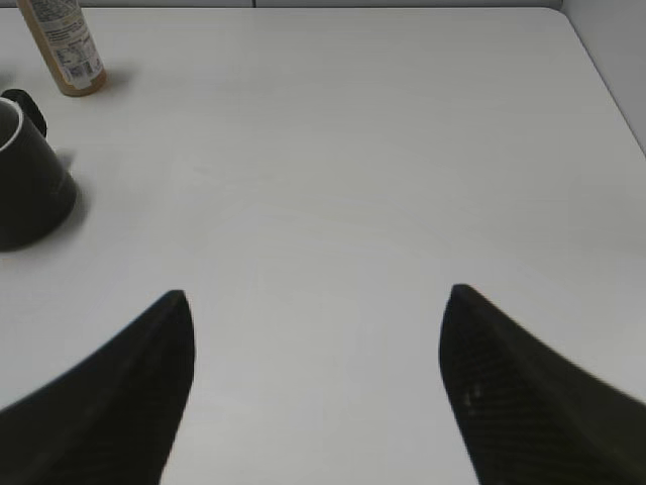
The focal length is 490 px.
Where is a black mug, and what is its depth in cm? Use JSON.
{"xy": [36, 187], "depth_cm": 37.4}
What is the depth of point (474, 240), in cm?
39.7
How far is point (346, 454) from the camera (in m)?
0.30
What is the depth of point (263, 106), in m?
0.51
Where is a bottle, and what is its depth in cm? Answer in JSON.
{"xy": [57, 24], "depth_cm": 46.4}
